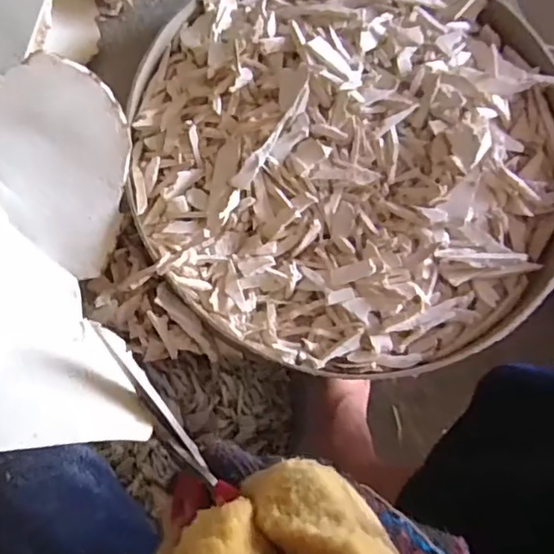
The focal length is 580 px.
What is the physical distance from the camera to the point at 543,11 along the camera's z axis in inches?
34.46

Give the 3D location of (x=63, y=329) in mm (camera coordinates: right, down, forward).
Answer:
(-99, 24, 262)

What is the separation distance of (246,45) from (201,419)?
18.22 inches

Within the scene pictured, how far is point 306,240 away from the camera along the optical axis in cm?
39.5

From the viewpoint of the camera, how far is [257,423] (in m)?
0.74

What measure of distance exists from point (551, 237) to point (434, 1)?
0.605 ft

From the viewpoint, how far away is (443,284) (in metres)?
0.41

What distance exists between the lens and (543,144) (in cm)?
43.2

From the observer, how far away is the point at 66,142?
13.77 inches

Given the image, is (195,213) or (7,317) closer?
(7,317)

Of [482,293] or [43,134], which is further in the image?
[482,293]

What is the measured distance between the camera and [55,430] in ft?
0.82

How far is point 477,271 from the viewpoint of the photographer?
15.65 inches

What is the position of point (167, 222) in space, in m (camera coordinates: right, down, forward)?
(-0.075, -0.037, 0.392)

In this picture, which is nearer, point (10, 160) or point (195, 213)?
point (10, 160)

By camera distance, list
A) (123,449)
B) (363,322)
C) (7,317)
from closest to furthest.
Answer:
(7,317) < (363,322) < (123,449)

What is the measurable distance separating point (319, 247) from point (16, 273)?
0.20 m

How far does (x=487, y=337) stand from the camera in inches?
15.34

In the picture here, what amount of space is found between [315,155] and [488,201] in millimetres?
120

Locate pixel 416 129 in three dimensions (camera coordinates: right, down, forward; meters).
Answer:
(0.093, -0.101, 0.406)

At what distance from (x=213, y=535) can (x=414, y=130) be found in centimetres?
29.3

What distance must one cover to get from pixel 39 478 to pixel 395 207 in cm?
35.2

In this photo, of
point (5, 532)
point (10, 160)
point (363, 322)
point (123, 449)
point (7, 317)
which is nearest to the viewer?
point (7, 317)
